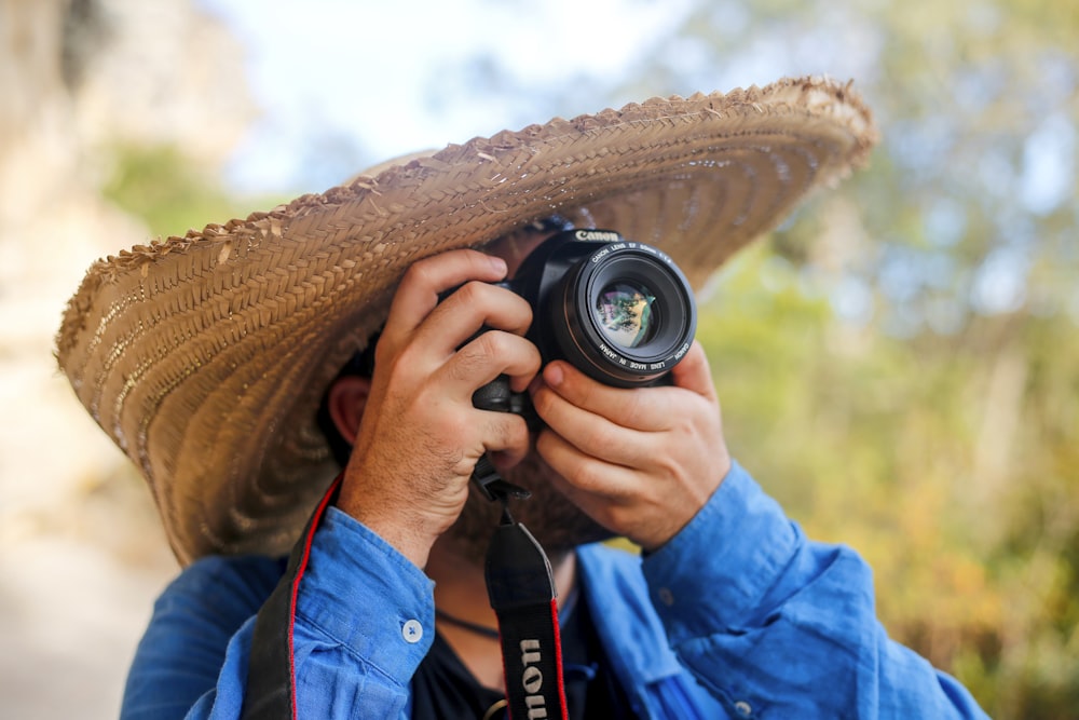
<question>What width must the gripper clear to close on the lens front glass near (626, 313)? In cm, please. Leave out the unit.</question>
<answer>3.6</answer>
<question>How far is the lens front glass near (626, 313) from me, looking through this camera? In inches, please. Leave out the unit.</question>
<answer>25.5</answer>
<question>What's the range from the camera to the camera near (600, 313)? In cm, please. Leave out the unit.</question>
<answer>63.9</answer>
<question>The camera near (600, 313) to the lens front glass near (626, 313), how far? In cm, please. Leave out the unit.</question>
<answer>1.7</answer>
